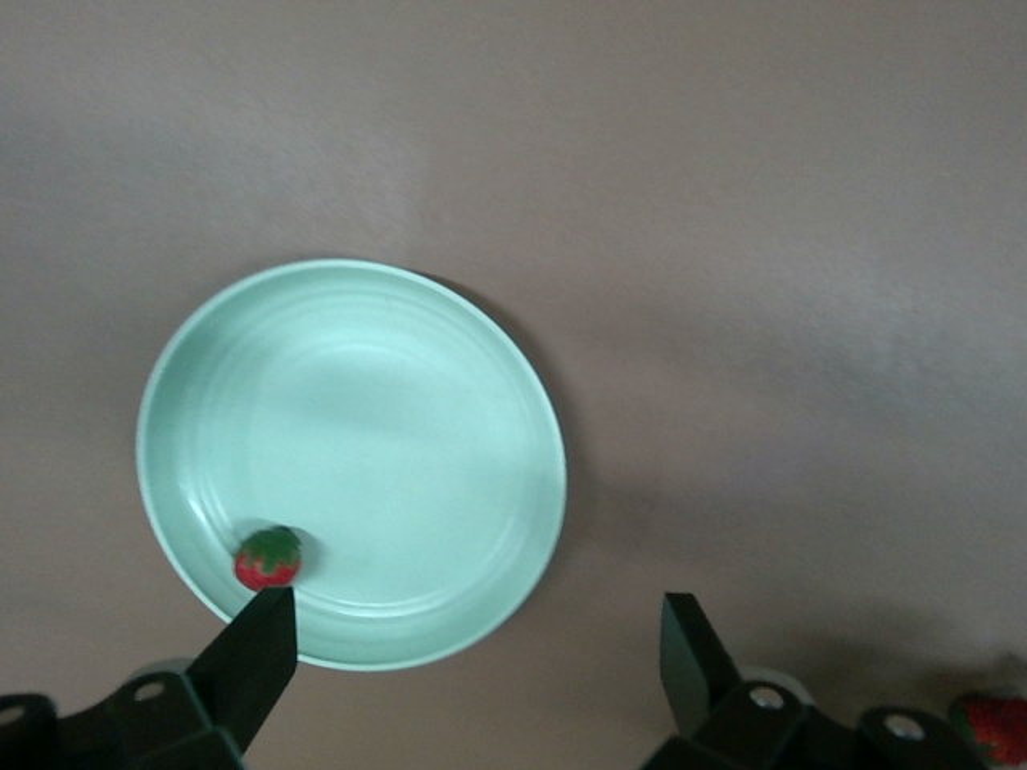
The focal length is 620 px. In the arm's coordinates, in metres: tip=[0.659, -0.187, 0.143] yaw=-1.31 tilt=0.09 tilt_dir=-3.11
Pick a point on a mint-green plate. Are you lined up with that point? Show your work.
Mint-green plate: pixel (480, 401)
Going straight down, the gripper lands at: (503, 470)
Error right in the picture ≈ -0.010 m
Error up in the picture ≈ 0.033 m
Picture right, in the arm's axes = (cos(yaw), sin(yaw)) = (cos(-1.31), sin(-1.31)) = (0.258, -0.966)
Picture up, in the arm's axes = (-sin(yaw), cos(yaw)) = (0.966, 0.258)
Move = error right × picture right + error up × picture up = -0.010 × (0.258, -0.966) + 0.033 × (0.966, 0.258) = (0.029, 0.018) m
Target = tip + move = (0.659, -0.187) + (0.029, 0.018) = (0.688, -0.169) m
Distance to move = √(0.029² + 0.018²) = 0.034 m
Lined up (within 0.02 m)? 0.034 ≥ 0.02, so no
